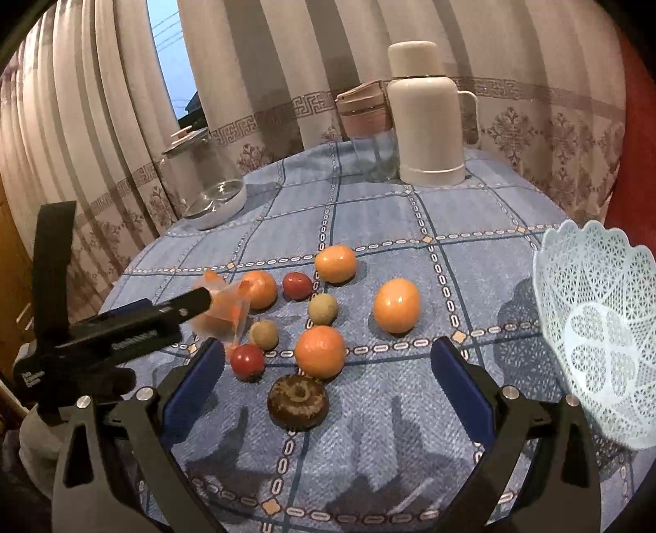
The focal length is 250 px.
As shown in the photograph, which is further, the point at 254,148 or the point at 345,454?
the point at 254,148

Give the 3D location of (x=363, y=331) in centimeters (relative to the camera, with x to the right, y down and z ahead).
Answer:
(2.9, 5.4, 20.4)

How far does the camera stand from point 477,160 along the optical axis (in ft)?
1.367

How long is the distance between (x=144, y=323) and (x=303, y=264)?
0.202 metres

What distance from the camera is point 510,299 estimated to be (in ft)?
0.594

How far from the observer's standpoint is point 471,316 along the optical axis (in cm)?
18.2

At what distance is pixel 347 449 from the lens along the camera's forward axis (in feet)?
0.430

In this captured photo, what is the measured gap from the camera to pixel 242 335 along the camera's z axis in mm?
228

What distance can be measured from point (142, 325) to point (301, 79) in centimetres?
53.4

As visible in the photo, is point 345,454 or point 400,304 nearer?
point 345,454

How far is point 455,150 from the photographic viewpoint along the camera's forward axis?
33.8 cm

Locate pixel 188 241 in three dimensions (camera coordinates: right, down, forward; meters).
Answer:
(-0.269, -0.049, 0.435)

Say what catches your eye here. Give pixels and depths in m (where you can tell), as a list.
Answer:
- dark brown round fruit [298, 403]: 0.145 m
- white thermos [427, 118]: 0.309 m
- desk [368, 212]: 0.341 m
- pale lace basket [594, 328]

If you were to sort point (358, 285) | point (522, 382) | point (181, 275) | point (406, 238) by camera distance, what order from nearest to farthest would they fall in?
1. point (522, 382)
2. point (358, 285)
3. point (406, 238)
4. point (181, 275)

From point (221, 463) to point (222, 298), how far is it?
139 millimetres

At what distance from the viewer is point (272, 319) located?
0.791 feet

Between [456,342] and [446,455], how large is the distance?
0.086 m

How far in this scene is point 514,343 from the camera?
150 millimetres
